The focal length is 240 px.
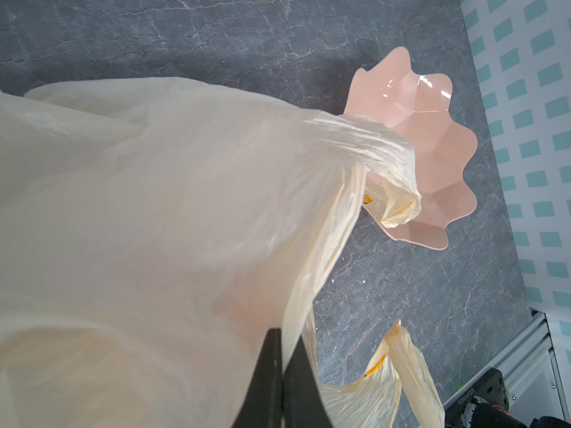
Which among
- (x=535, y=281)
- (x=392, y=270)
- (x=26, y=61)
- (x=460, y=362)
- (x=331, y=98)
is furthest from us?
(x=535, y=281)

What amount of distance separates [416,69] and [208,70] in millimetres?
383

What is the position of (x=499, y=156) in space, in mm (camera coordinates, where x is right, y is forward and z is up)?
(499, 570, 126)

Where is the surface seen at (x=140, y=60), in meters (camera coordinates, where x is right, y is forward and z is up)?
(-0.154, 0.245, 0.153)

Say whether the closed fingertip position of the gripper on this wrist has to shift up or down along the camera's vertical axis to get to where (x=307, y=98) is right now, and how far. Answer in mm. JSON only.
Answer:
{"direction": "up", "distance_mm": 201}

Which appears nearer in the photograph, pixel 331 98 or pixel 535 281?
pixel 331 98

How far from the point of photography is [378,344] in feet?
1.149

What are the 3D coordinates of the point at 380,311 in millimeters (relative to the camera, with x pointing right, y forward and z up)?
(138, 357, -132)

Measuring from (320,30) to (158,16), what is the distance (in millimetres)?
222

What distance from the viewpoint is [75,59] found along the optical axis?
0.221m

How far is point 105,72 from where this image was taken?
230 mm

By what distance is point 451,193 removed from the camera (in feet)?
1.251

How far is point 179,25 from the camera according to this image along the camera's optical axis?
265 millimetres

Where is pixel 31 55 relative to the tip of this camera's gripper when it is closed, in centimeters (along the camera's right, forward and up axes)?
(-22.8, 11.1, 18.3)

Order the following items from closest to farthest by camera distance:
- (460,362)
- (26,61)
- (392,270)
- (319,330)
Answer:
(26,61) → (319,330) → (392,270) → (460,362)

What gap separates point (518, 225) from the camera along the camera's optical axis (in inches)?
22.10

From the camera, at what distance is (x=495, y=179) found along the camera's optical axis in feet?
1.733

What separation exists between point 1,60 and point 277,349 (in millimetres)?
319

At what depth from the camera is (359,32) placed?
15.25 inches

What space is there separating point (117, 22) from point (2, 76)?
110mm

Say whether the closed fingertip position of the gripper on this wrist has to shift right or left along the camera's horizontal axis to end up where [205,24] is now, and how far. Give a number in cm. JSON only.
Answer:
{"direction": "left", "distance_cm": 9.3}

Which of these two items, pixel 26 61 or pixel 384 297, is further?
pixel 384 297

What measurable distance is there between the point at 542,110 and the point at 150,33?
2.323 feet

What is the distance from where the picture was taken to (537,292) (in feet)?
1.817

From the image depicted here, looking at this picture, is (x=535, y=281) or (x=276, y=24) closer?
(x=276, y=24)

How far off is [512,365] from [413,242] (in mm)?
399

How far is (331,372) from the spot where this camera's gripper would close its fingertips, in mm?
267
